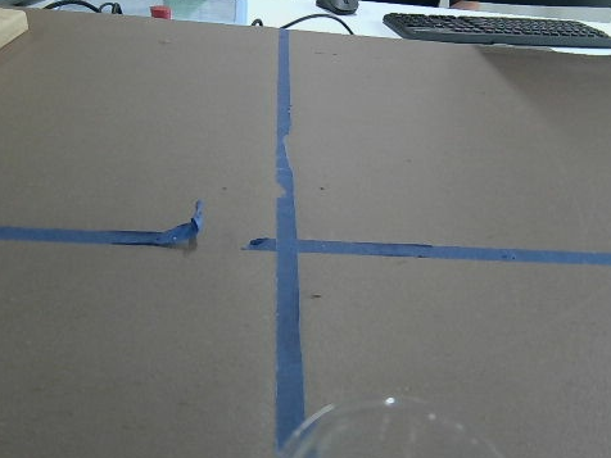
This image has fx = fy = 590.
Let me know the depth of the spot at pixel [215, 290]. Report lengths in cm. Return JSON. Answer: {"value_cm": 25.7}
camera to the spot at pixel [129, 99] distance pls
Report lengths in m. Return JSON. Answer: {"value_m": 0.425}
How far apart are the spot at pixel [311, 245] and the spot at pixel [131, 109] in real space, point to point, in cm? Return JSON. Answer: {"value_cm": 19.4}
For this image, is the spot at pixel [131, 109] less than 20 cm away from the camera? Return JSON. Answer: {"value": false}
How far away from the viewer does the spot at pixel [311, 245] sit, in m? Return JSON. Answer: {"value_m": 0.291}
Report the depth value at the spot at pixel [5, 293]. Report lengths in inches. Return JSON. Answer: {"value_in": 9.6}
